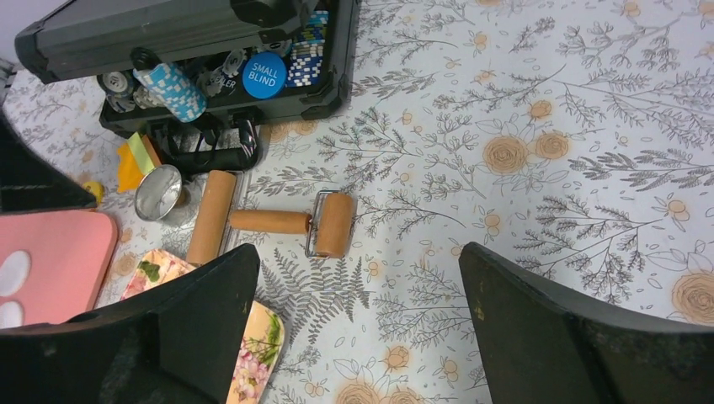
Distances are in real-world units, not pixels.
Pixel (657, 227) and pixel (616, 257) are four centimetres apart.
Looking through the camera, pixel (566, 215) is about thirty-one centimetres away.
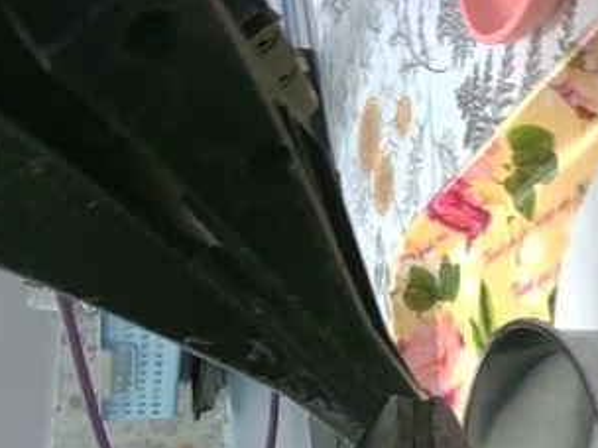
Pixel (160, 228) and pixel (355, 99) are thirty-four centimetres apart.
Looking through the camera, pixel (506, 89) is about twenty-eight centimetres away.
